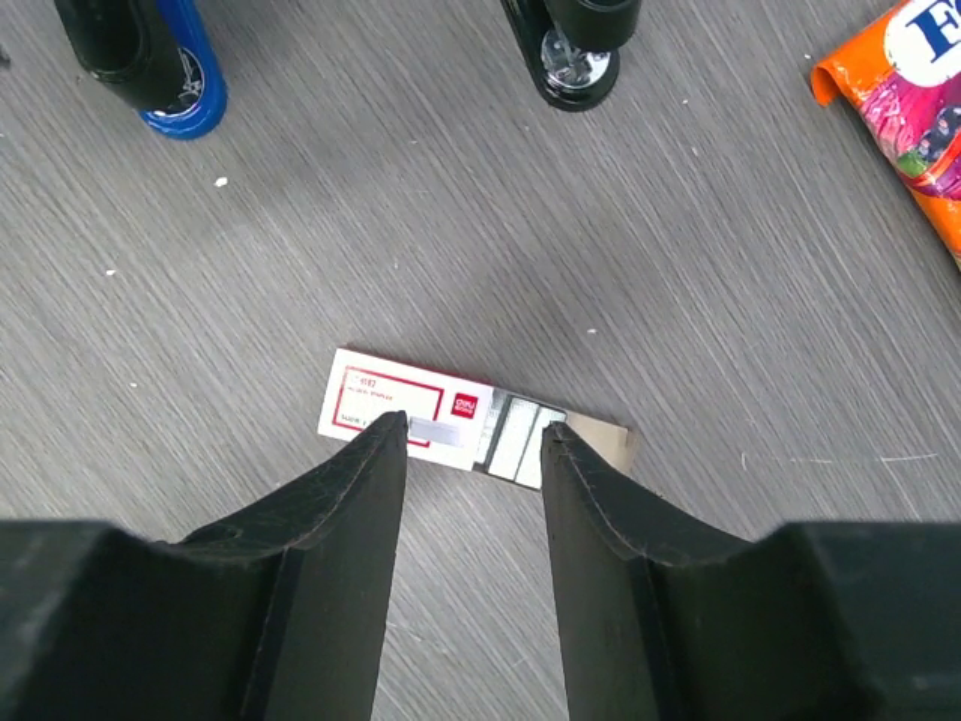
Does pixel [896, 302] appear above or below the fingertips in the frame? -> Above.
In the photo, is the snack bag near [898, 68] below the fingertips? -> No.
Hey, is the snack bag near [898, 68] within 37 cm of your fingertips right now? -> Yes.
